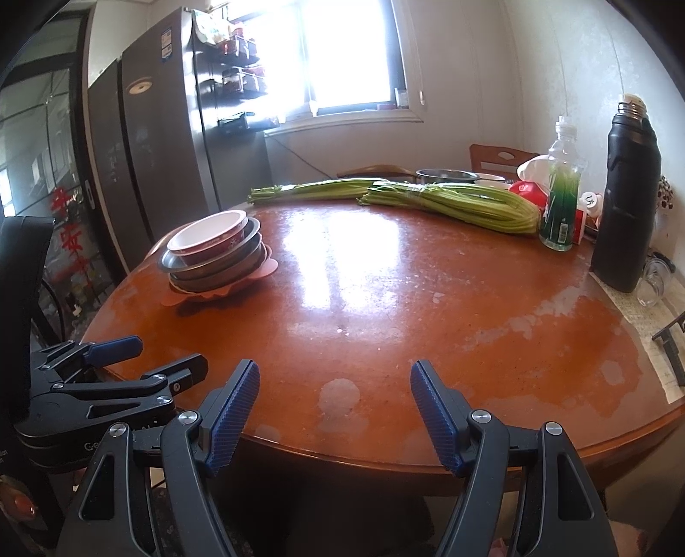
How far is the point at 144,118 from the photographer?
0.80 metres

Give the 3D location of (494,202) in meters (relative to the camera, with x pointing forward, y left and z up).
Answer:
(0.413, -0.275, 0.140)

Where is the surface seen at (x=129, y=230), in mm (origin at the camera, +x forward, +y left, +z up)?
(1158, 1234, 301)

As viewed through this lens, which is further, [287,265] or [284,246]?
[284,246]

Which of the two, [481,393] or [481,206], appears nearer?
[481,393]

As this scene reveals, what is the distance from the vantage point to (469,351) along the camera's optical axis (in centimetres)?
20.4

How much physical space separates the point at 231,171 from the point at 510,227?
3.843ft

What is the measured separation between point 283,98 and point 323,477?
1.78 m

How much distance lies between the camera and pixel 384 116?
1254 mm

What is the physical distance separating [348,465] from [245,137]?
1447mm

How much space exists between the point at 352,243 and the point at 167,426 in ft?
1.25

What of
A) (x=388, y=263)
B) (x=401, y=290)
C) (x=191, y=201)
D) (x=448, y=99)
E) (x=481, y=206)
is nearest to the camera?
(x=401, y=290)

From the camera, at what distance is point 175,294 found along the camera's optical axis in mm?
280

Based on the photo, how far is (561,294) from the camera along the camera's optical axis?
0.816 feet

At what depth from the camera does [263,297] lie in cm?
30.9

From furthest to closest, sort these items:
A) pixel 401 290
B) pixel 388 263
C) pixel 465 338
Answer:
1. pixel 388 263
2. pixel 401 290
3. pixel 465 338

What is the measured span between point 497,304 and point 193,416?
286mm

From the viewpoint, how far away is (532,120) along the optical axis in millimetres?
956

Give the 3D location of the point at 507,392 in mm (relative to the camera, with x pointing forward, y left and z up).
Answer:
(161, -128, -85)

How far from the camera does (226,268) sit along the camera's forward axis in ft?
0.93

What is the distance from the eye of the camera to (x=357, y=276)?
329 millimetres

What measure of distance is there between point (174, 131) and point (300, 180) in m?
0.83

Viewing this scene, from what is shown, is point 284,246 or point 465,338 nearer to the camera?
point 465,338
